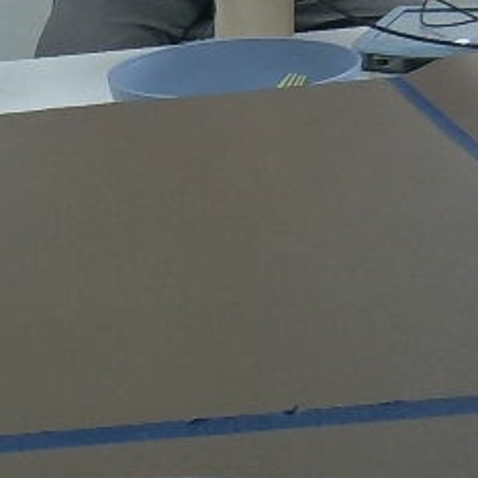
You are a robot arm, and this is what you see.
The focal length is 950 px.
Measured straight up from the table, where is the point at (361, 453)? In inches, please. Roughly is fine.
0 inches.
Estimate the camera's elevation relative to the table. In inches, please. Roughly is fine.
7 inches.
